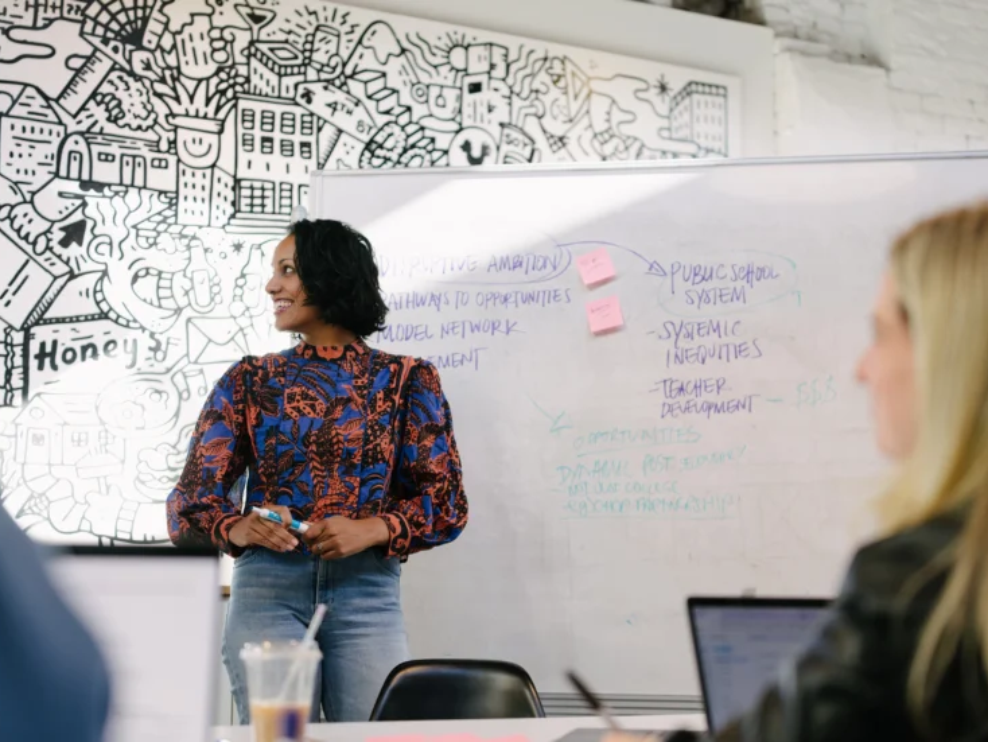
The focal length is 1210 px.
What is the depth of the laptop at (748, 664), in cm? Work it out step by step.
Edge pixels: (685, 603), (831, 603)
Real size: about 15.8 cm
Size in the image = 831 - 685 = 146 px
Distance from the camera = focal length * real size / size in the image = 1210 * 15.8 / 146 = 130.9 cm
